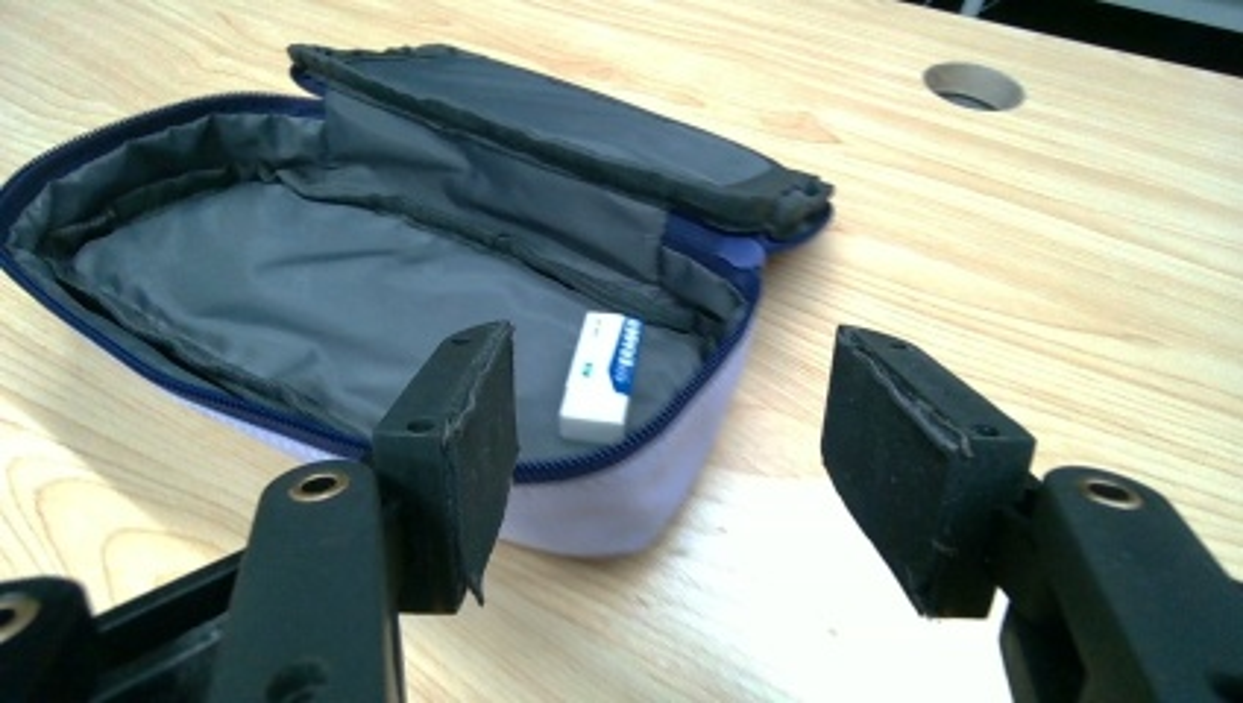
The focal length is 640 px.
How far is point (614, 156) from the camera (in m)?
0.196
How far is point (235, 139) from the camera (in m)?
0.243
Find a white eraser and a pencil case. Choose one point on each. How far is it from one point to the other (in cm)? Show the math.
White eraser: at (593, 402), depth: about 17.5 cm
Pencil case: at (262, 235), depth: about 23.0 cm
Difference across the image: about 13.5 cm
Depth difference = 23.0 - 17.5 = 5.5 cm
Distance = sqrt(difference across the image^2 + depth difference^2) = sqrt(13.5^2 + 5.5^2) = 14.6 cm
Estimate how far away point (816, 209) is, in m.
0.218
